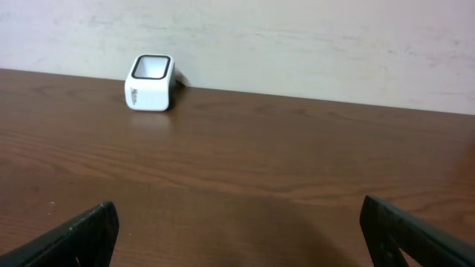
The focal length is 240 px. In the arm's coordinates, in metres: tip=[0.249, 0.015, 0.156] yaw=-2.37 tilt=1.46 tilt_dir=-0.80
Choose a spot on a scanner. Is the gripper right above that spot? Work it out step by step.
Scanner: pixel (152, 84)
Spot straight below the gripper: below the picture
Error right in the picture ≈ -0.165 m
Error up in the picture ≈ 0.392 m
Picture right, in the arm's axes = (cos(yaw), sin(yaw)) = (cos(-2.37), sin(-2.37)) = (-0.717, -0.697)
Picture up, in the arm's axes = (-sin(yaw), cos(yaw)) = (0.697, -0.717)
Move = error right × picture right + error up × picture up = -0.165 × (-0.717, -0.697) + 0.392 × (0.697, -0.717) = (0.392, -0.166) m
New position = tip + move = (0.249, 0.015) + (0.392, -0.166) = (0.641, -0.151) m
Length of the move = √(0.392² + (-0.166)²) = 0.426 m
Lined up (within 0.02 m)? 0.426 ≥ 0.02, so no
